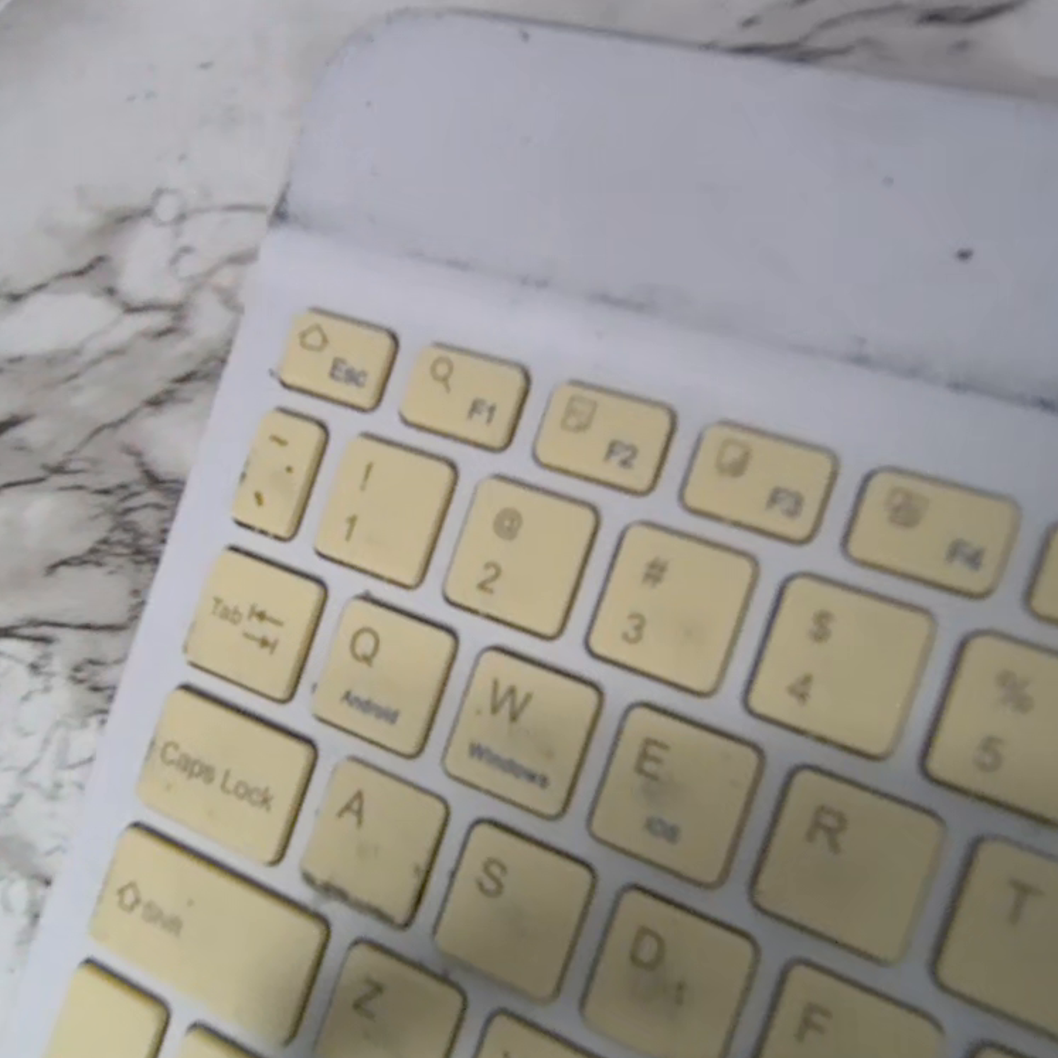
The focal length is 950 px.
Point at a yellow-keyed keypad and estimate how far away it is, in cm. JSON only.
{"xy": [666, 618], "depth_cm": 9.3}
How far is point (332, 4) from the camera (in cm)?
11.8
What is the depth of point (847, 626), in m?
0.088
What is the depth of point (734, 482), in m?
0.094
